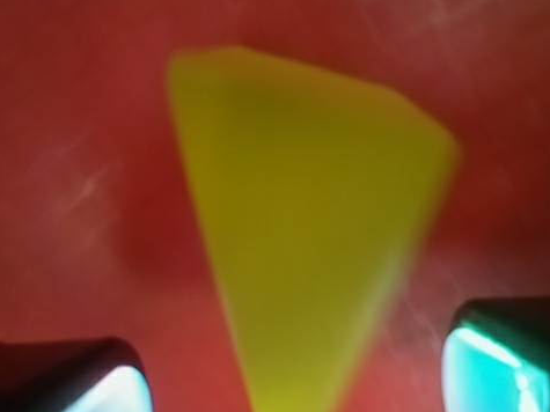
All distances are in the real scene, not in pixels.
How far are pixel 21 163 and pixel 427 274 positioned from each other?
0.084m

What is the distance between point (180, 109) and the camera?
0.069m

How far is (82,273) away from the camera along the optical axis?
85 mm

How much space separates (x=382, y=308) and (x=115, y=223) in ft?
0.190

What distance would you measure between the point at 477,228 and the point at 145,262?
0.219 feet

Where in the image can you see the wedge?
[300,276]

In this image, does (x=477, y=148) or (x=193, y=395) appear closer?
(x=477, y=148)

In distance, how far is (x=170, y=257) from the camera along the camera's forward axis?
0.263 feet

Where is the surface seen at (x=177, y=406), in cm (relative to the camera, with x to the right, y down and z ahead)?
(-2.6, 5.2, 9.7)

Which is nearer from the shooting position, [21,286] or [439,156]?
[439,156]

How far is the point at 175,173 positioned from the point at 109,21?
0.092 ft

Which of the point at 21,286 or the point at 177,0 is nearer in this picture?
the point at 177,0

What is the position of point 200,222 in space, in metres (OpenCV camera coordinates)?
(-0.015, 0.003, 0.076)

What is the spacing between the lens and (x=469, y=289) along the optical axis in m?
0.073

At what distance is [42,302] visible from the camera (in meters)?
0.089

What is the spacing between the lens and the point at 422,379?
84mm

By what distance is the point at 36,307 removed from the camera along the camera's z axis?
0.296 ft

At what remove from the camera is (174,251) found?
80 mm
